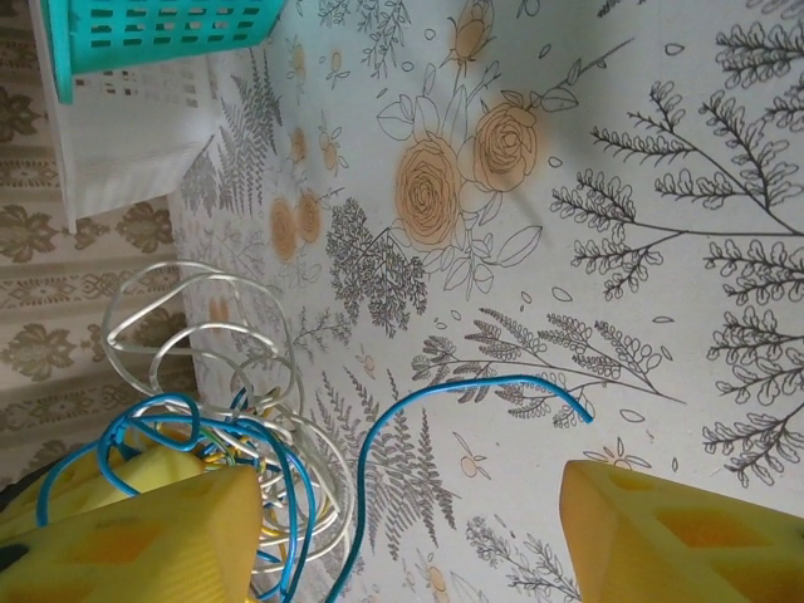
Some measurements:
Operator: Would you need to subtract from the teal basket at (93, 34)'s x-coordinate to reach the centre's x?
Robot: no
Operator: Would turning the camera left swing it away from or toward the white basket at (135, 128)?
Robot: toward
